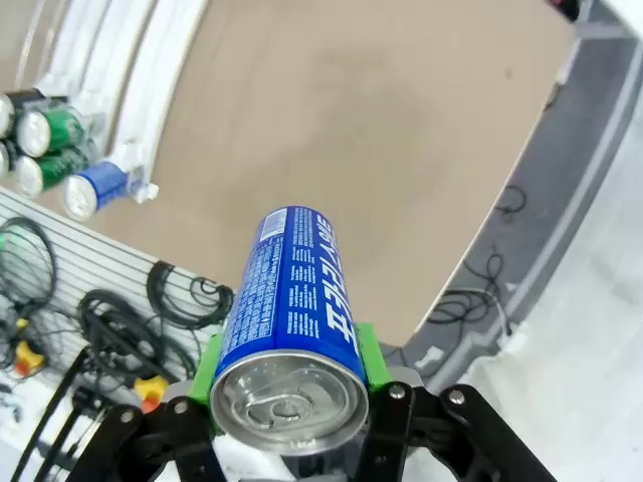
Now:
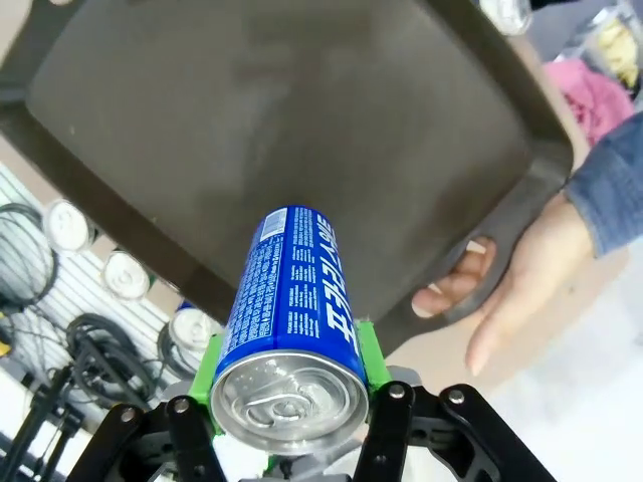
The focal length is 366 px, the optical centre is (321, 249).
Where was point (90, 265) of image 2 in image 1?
[77, 244]
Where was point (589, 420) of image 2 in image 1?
out of view
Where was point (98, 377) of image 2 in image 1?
[115, 353]
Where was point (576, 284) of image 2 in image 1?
[513, 70]
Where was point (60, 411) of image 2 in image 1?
[97, 403]
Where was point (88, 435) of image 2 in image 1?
hidden
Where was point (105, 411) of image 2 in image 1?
[136, 391]
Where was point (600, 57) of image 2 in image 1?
out of view
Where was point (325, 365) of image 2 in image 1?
moved
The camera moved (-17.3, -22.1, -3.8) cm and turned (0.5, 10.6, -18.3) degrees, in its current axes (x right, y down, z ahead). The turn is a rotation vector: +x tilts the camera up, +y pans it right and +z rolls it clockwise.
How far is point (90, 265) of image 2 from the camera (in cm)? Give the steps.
Same point in image 1: (77, 244)
Lens distortion: too large to triangulate
Depth ≈ 60.3 cm
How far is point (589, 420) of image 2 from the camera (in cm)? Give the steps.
Same point in image 1: out of view, so can't triangulate
Depth ≈ 92.4 cm
